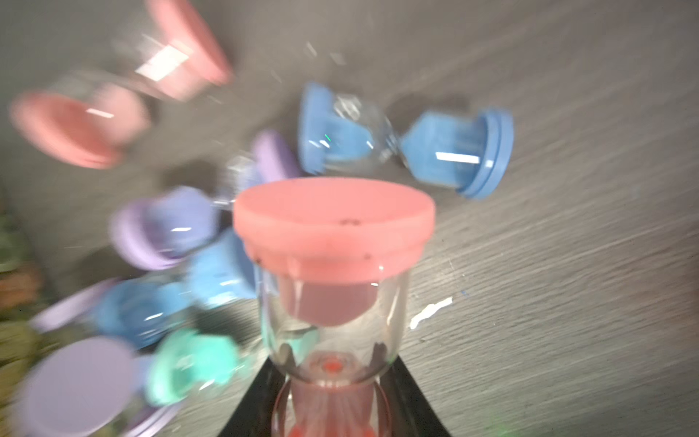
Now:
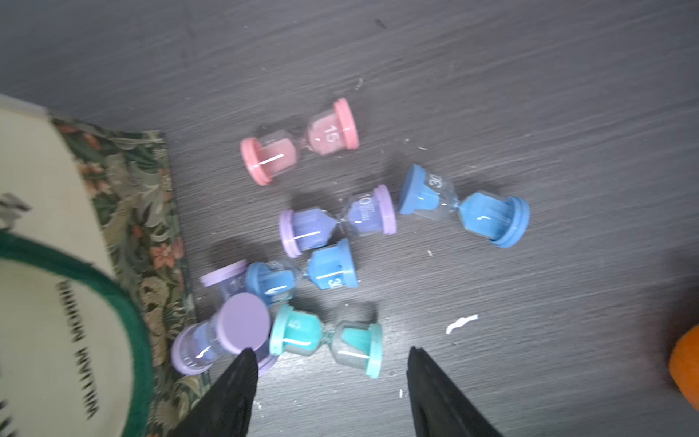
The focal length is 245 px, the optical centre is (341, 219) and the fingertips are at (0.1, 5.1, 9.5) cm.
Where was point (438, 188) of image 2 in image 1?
[360, 121]
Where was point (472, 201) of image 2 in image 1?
[419, 131]
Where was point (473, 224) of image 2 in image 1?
[426, 170]
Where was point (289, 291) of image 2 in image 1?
[184, 311]
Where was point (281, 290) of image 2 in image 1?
[162, 316]
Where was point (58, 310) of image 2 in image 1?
out of view
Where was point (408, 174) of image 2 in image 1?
[301, 108]
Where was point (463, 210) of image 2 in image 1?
[408, 149]
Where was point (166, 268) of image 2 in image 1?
[19, 305]
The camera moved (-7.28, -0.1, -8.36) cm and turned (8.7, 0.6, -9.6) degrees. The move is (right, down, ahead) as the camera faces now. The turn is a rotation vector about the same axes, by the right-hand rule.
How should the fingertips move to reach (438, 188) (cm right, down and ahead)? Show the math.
Match in image 1: (360, 121)
Lens distortion: small
Corrected for the turn = (360, 121) rotated by (-8.7, -0.6, 9.6) degrees = (369, 166)
Shift in x = 369 - 438 = -69 px
Pixels from centre = 369 - 341 = 28 px
Depth = (focal length · move right - pixels from centre · move ahead) / shift = (245 · (-7.28) - 28 · (-8.36)) / (-69) = (-1783.6 - (-234.08)) / (-69) = -1549.52 / (-69) = 22.5 cm
Right of the camera ≈ 8.9 cm
Down from the camera ≈ -2.6 cm
Offset = (right, down, depth) - fingertips = (8.9, -2.6, 22.5) - (0.1, 5.1, 9.5) = (8.8, -7.7, 13.0) cm
Would the fingertips close on that exact spot? no
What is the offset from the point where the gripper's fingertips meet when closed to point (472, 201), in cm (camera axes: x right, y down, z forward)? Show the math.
Match in image 1: (419, 131)
Lens distortion: small
Corrected for the turn = (419, 131) rotated by (-8.7, -0.6, 9.6) degrees = (423, 184)
Shift in x = 423 - 472 = -49 px
Pixels from centre = 423 - 341 = 82 px
Depth = (focal length · move right - pixels from centre · move ahead) / shift = (245 · (-7.28) - 82 · (-8.36)) / (-49) = (-1783.6 - (-685.52)) / (-49) = -1098.08 / (-49) = 22.4 cm
Right of the camera = (x - centre x) · depth / focal length = (472 - 341) · 22.4 / 245 = 12.0 cm
Down from the camera = (y - centre y) · depth / focal length = (201 - 219) · 22.4 / 245 = -1.6 cm
Offset = (right, down, depth) - fingertips = (12.0, -1.6, 22.4) - (0.1, 5.1, 9.5) = (11.9, -6.7, 12.9) cm
Would the fingertips close on that exact spot? no
